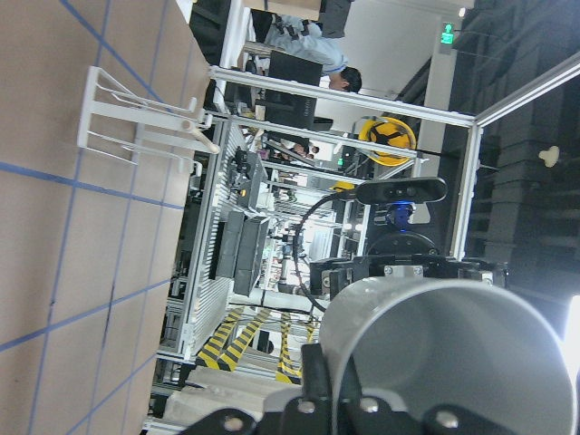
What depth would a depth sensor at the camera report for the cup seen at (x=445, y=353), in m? 0.192
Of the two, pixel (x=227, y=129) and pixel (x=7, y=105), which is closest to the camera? pixel (x=7, y=105)
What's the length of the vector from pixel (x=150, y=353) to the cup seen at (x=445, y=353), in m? 1.273
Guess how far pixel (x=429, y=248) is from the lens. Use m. 0.401
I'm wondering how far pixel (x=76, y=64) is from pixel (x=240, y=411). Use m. 0.659
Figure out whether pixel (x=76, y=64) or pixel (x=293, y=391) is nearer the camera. pixel (x=293, y=391)
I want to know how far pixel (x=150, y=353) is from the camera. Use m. 1.302
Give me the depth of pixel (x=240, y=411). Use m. 0.108
